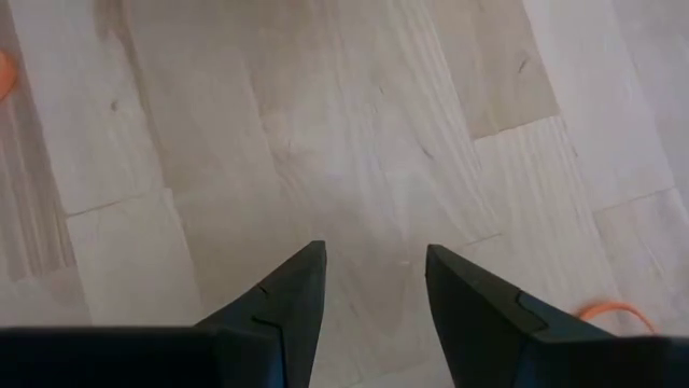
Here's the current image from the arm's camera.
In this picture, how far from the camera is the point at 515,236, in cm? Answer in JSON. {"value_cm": 16.5}
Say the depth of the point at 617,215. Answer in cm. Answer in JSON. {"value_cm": 16.9}
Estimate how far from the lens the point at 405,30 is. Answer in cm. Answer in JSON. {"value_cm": 16.9}
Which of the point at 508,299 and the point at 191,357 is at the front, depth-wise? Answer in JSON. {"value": "point at 191,357"}
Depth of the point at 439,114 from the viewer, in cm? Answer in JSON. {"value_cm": 16.7}
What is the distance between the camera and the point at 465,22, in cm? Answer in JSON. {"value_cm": 17.1}
